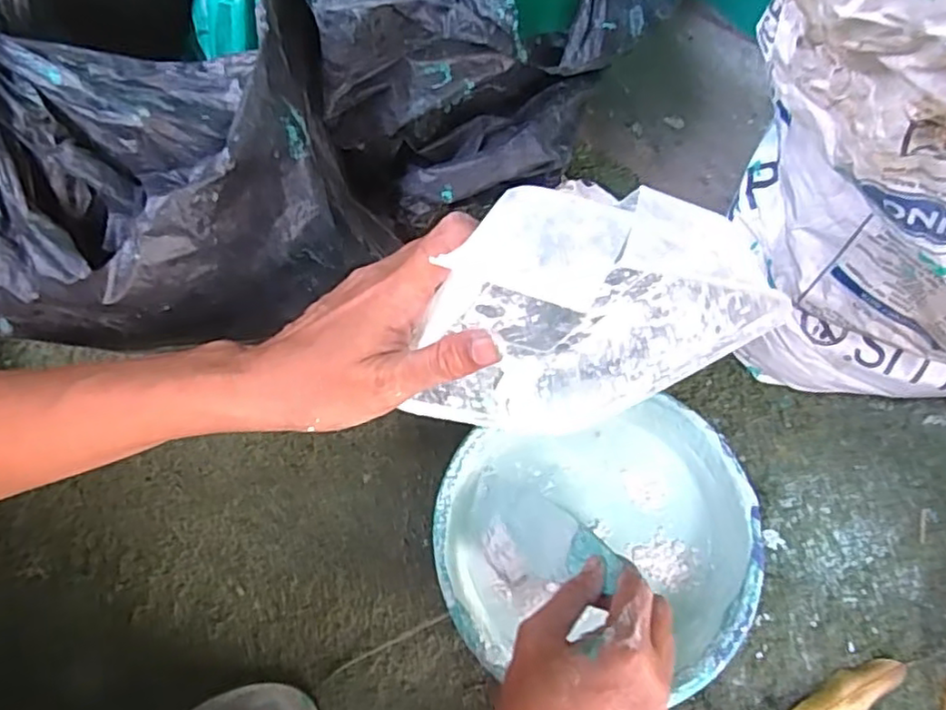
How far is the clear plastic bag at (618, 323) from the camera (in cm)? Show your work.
Opposite edges: (429, 306), (789, 313)
Actual size ≈ 16.3 cm
Size in the image = √((789 − 429)² + (313 − 306)²) = 360 px
Focal length ≈ 660 px
Depth = focal length × actual size / size in the image = 660 × 16.3 / 360 = 29.9 cm
